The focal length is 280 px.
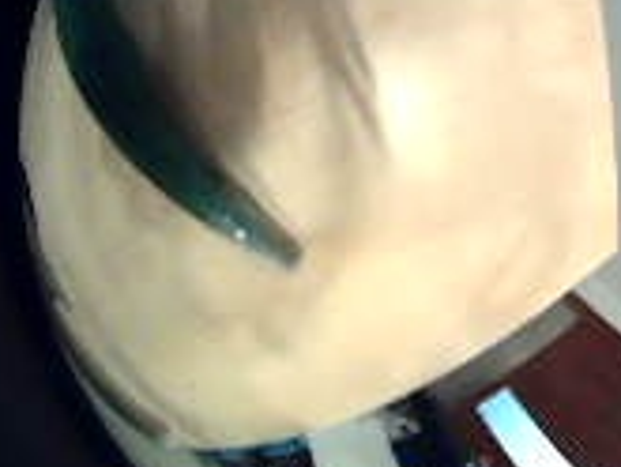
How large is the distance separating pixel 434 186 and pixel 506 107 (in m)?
0.06

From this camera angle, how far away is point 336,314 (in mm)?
190

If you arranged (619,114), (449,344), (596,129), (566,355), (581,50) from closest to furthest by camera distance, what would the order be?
(581,50)
(596,129)
(449,344)
(619,114)
(566,355)

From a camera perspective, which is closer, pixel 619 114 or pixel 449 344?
pixel 449 344

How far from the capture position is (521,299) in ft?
0.62

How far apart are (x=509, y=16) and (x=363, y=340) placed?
216 millimetres

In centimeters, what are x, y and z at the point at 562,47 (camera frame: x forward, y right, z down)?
(8.4, 11.7, -9.6)

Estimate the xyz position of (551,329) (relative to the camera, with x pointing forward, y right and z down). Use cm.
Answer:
(109.1, 104.4, 58.0)

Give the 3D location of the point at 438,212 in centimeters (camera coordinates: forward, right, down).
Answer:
(14.6, 6.5, -0.9)

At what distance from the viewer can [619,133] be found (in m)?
0.40

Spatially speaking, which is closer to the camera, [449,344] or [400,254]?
[400,254]

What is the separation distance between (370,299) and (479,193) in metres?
0.09

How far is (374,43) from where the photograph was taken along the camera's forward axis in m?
0.10

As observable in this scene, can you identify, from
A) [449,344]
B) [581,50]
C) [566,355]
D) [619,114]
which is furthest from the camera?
[566,355]

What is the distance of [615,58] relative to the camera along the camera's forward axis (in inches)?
11.33

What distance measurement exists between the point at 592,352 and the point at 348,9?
58.81 inches

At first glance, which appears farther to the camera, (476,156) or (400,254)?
(400,254)

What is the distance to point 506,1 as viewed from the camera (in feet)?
0.27

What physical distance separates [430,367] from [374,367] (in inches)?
1.90

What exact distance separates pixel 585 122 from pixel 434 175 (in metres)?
0.11

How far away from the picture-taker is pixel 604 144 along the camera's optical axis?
0.361 ft

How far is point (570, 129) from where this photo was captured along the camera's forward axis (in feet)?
0.36

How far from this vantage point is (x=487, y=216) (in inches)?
5.75
